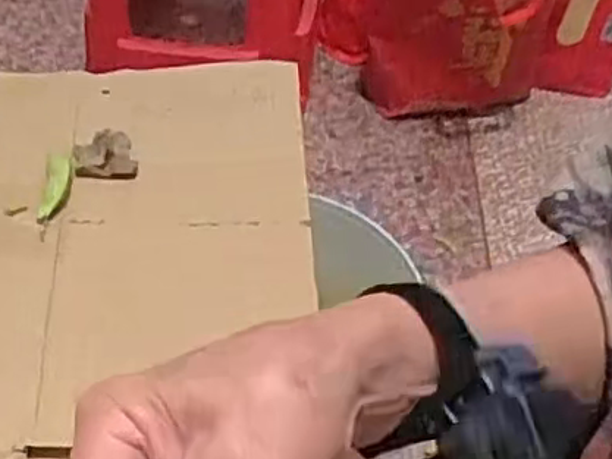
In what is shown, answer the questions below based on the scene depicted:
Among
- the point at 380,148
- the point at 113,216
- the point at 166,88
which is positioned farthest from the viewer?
the point at 380,148

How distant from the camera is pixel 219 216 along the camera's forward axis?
1.319 ft

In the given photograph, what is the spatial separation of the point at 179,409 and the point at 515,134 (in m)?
1.340

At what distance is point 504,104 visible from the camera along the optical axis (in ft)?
4.962

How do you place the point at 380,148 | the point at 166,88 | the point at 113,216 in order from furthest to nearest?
the point at 380,148
the point at 166,88
the point at 113,216

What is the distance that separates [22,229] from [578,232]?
250mm

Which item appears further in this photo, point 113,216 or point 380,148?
point 380,148

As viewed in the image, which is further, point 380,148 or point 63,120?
point 380,148

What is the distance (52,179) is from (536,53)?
1.176 metres

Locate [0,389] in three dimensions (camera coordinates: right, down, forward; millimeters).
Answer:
(-126, 66, 337)

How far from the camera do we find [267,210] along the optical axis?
404mm

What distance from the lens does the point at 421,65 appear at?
4.869ft

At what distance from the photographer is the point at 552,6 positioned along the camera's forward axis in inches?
54.69

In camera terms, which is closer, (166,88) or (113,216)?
(113,216)

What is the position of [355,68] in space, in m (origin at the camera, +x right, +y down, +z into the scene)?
(0.079, -0.275, 1.544)

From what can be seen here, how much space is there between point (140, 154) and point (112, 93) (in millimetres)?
50

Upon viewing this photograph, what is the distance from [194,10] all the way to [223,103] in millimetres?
1368

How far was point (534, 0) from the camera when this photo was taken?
4.404 ft

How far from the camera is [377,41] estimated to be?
1513mm

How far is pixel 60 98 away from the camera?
0.447 metres

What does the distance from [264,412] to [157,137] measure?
22.4cm

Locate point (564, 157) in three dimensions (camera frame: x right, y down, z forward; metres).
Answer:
(0.406, -0.112, 1.494)

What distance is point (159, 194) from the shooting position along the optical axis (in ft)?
1.341
